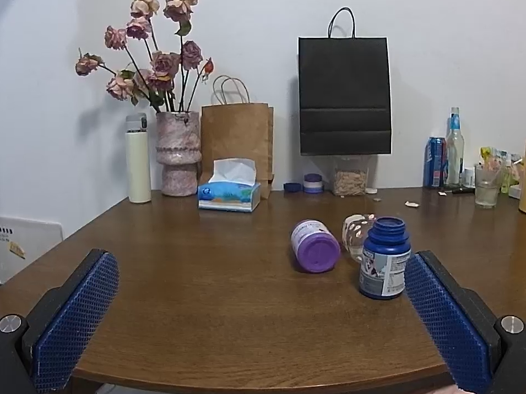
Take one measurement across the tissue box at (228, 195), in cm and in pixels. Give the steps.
Actual size ≈ 15.0 cm
Endpoints: (197, 194), (259, 197)
Apparent size = √((259 - 197)² + (197 - 194)²) = 62 px
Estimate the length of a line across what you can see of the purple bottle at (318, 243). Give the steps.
Actual size ≈ 6.0 cm
Endpoints: (296, 255), (333, 236)
Apparent size = √((333 - 296)² + (255 - 236)²) = 42 px
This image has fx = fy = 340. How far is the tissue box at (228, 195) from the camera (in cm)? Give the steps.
Distance = focal length · actual size / apparent size = 340 · 15.0 / 62 = 82.3 cm
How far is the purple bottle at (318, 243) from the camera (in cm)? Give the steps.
Distance = focal length · actual size / apparent size = 340 · 6.0 / 42 = 48.6 cm
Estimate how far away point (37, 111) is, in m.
1.024
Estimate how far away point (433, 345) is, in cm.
27.9
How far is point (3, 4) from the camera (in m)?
0.974
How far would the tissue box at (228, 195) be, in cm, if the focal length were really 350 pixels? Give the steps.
Distance = focal length · actual size / apparent size = 350 · 15.0 / 62 = 84.7 cm
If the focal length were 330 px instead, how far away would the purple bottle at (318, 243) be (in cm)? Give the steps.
Distance = focal length · actual size / apparent size = 330 · 6.0 / 42 = 47.1 cm
